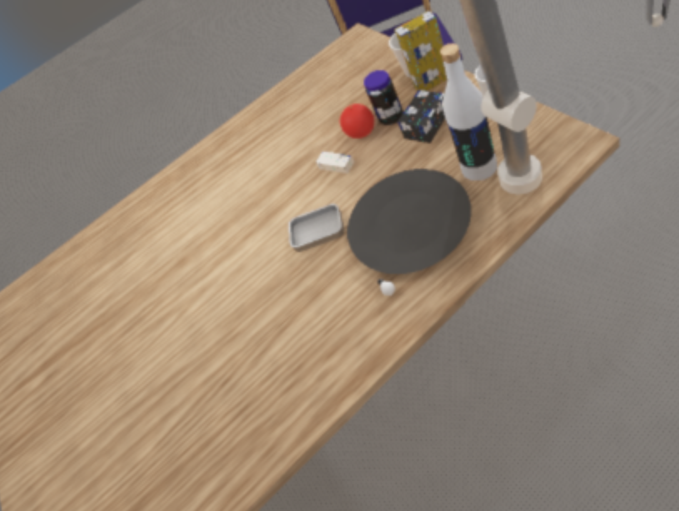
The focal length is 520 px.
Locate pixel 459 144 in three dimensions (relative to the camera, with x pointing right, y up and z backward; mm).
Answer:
(232, 216, -962)

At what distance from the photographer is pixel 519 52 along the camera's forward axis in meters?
2.505

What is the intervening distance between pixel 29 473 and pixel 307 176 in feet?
2.537

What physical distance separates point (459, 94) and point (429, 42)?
34.7 cm

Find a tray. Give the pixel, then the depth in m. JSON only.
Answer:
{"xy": [316, 227], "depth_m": 1.128}

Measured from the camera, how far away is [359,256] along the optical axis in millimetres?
1024

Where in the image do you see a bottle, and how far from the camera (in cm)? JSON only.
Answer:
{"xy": [467, 119], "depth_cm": 89.8}

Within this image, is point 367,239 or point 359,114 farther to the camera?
point 359,114

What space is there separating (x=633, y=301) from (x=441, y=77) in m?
1.036

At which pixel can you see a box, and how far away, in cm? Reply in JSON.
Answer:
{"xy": [422, 117], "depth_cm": 111.3}

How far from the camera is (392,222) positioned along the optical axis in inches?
41.52

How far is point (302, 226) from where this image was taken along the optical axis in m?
1.146

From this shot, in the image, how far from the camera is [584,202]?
191.3 cm

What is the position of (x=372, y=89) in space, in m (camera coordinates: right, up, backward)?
(0.076, 0.377, -1.135)

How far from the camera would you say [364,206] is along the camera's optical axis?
1095 mm

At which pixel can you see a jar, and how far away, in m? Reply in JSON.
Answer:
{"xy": [382, 97], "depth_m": 1.149}

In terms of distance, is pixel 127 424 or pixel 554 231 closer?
pixel 127 424

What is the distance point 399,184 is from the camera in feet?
3.588

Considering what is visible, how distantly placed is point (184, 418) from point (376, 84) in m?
0.769

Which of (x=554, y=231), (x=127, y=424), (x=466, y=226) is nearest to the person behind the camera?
(x=466, y=226)

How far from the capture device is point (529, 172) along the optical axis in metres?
0.952
